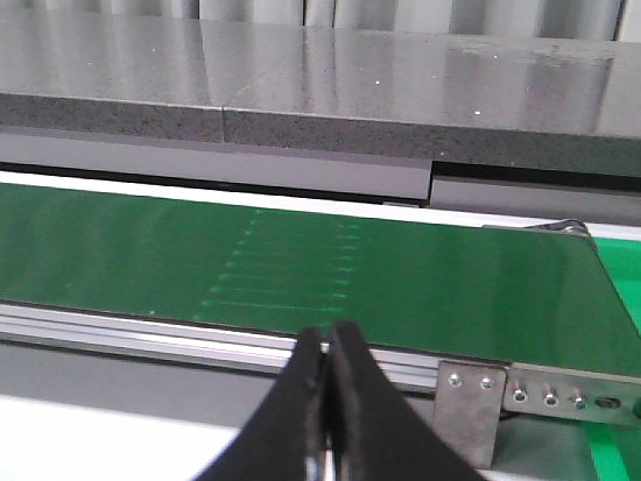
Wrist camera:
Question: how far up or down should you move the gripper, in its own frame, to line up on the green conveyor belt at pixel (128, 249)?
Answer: 3.4 in down

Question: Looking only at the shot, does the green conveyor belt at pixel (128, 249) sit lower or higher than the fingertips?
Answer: higher

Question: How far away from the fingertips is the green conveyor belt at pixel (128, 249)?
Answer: roughly 11.6 in

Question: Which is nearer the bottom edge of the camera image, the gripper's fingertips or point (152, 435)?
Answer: point (152, 435)

